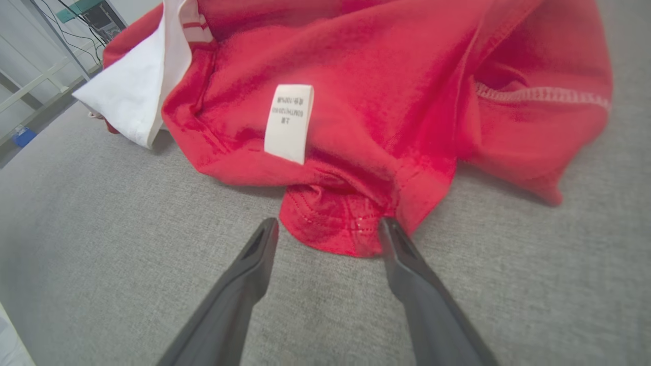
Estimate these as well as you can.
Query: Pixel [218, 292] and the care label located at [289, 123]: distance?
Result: About 6.8 centimeters
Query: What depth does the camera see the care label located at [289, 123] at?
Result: About 10.7 centimeters
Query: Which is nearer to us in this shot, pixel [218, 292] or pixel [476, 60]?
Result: Pixel [218, 292]
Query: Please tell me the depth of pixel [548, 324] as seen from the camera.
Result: About 7.5 centimeters
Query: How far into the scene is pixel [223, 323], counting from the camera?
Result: About 6.5 centimeters
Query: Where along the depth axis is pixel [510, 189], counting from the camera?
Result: About 10.2 centimeters
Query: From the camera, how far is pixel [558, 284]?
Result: About 8.0 centimeters
